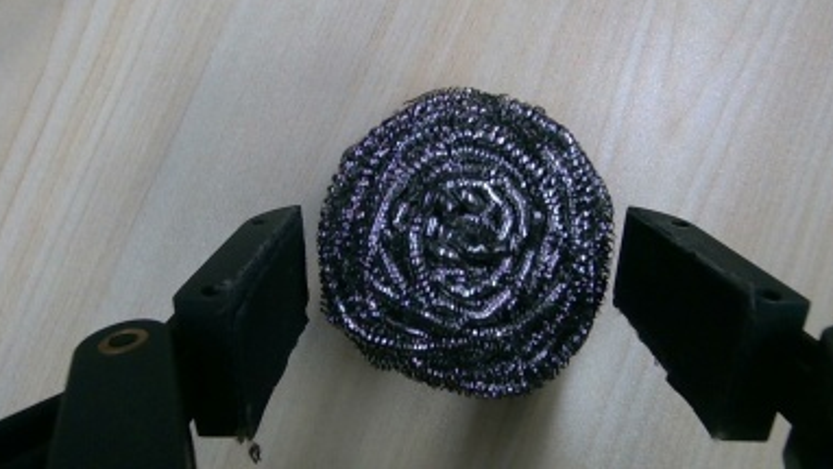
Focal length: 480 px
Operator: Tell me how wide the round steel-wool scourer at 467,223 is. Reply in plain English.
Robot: For the round steel-wool scourer at 467,223, the width is 2.1 inches.
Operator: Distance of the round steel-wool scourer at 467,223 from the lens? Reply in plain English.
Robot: The distance between the lens and the round steel-wool scourer at 467,223 is 3.3 inches.
